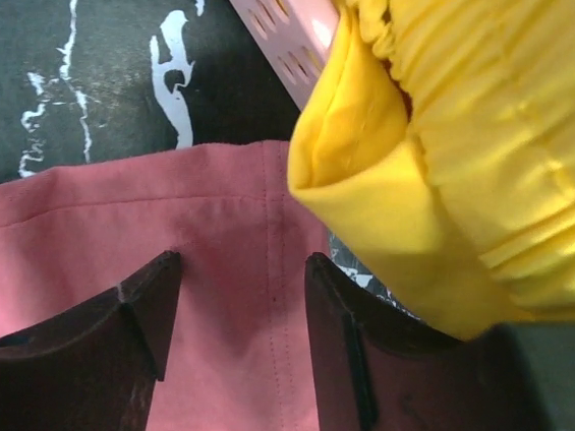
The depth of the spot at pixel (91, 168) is 14.0 centimeters.
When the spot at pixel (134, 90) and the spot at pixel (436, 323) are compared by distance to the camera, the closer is the spot at pixel (436, 323).
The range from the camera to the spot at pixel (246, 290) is 15.9 centimeters.
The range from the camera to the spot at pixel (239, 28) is 14.2 centimeters.
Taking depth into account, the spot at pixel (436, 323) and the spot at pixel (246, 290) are 8.1 centimeters apart.
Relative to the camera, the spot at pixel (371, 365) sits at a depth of 6.6 centimeters.
